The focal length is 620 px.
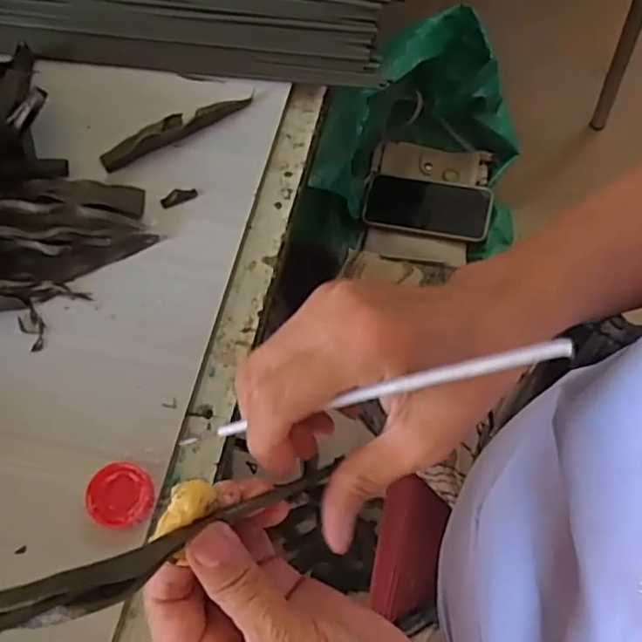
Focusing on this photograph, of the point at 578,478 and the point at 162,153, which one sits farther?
the point at 162,153

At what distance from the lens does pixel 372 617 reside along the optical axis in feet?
0.841

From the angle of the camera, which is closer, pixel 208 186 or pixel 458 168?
pixel 208 186

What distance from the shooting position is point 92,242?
0.374 metres

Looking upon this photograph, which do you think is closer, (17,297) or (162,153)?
(17,297)

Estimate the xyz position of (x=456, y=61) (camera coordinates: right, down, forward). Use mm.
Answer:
(176, -337, 808)

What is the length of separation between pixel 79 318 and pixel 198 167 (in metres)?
0.123

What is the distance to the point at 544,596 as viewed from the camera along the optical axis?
0.959ft

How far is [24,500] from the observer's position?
0.329 meters

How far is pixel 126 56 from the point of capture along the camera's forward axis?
0.441 m

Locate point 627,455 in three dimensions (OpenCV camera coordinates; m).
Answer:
(0.130, 0.057, 0.264)

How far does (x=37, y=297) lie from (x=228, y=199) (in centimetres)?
13.1

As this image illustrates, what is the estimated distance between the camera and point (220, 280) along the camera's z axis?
38.2cm

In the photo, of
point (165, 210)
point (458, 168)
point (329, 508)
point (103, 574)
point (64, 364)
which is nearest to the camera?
point (103, 574)

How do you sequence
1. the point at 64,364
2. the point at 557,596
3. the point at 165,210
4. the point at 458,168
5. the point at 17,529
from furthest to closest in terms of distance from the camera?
the point at 458,168, the point at 165,210, the point at 64,364, the point at 17,529, the point at 557,596

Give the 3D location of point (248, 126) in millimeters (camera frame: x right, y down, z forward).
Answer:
(-49, -131, 419)

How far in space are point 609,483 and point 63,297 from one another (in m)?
0.311

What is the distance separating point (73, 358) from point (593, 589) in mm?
288

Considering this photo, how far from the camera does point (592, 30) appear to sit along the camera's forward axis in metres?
1.597

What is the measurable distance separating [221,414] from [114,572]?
0.152 m

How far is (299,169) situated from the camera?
420 millimetres

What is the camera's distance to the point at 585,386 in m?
0.310

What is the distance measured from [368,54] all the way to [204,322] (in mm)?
222
